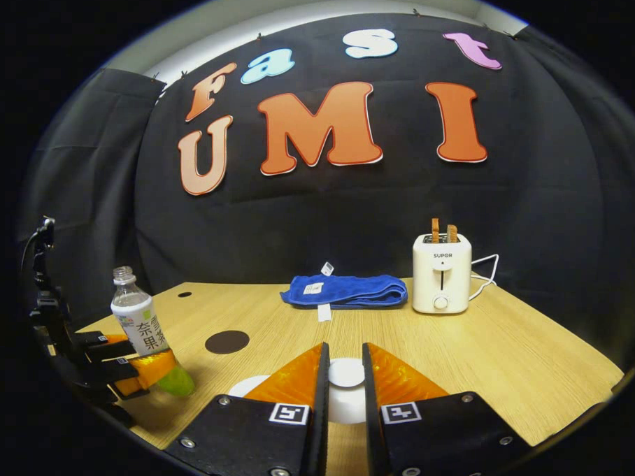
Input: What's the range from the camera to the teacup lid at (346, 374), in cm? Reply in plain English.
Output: About 10.7 centimetres.
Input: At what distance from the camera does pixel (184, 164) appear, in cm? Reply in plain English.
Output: 74.7 centimetres.
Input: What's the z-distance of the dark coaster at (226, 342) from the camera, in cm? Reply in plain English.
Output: Roughly 36.0 centimetres.
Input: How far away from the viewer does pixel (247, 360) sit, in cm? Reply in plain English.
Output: It's 30.0 centimetres away.
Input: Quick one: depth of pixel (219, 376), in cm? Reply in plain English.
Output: Roughly 25.2 centimetres from the viewpoint.
